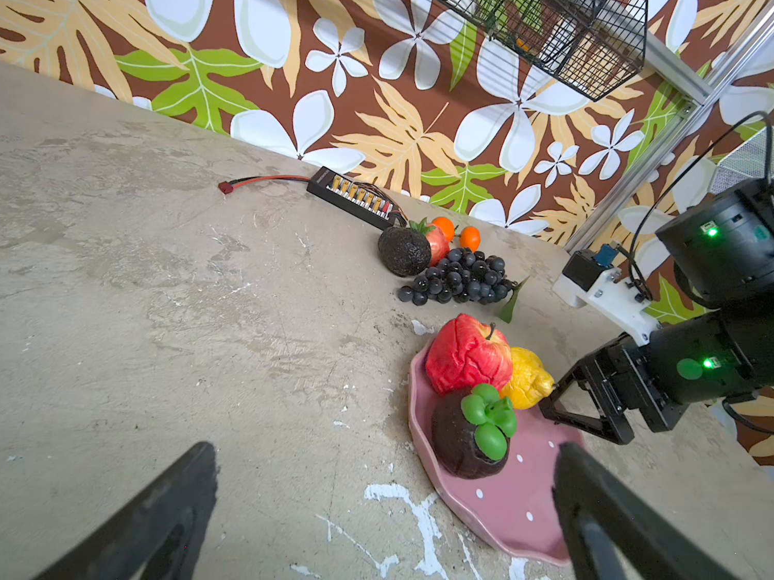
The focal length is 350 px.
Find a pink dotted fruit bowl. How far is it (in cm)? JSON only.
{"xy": [502, 504], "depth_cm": 27.2}
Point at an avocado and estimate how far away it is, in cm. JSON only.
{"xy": [403, 244], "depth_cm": 42.2}
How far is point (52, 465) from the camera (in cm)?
18.4
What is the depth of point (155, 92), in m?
0.510
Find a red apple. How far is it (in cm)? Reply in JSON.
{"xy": [468, 359], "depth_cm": 28.8}
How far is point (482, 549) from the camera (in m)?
0.249
